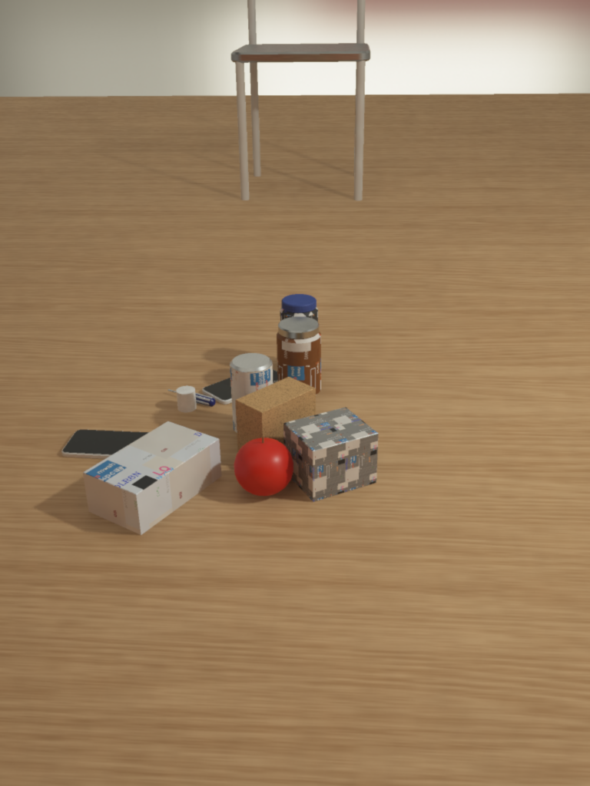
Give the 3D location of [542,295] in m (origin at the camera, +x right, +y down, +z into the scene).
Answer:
(0.567, -0.223, 1.844)

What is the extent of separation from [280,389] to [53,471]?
36.0cm

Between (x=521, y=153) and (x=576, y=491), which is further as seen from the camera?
(x=521, y=153)

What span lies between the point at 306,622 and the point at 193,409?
0.543 metres

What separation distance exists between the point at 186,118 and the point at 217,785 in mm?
4185

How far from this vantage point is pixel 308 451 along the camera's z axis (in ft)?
3.589

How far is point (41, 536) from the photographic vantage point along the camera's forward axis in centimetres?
105.5

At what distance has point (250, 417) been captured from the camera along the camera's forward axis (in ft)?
3.851

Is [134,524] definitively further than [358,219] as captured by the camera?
No

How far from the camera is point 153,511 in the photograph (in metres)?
1.064

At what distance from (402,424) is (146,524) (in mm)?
466

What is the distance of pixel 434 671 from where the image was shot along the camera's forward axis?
33.05 inches

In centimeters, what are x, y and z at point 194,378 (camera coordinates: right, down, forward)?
(-18.4, -2.8, 147.9)

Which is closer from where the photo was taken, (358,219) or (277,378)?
(277,378)

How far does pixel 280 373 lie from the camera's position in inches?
54.61

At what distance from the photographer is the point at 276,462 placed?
1.093 meters

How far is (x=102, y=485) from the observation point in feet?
3.478
